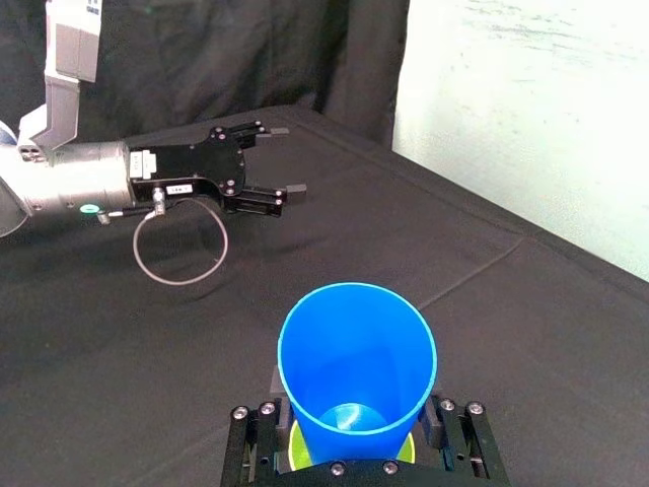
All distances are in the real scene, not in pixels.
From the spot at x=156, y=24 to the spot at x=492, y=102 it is 63 centimetres.
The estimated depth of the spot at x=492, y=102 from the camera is 78 centimetres.
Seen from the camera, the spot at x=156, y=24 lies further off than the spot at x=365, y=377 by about 47 centimetres.
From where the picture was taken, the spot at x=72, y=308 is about 39 centimetres away.
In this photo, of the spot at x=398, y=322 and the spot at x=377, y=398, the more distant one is the spot at x=377, y=398.
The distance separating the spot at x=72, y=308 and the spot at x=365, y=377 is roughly 33 centimetres.
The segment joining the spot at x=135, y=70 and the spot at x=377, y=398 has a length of 72 centimetres.
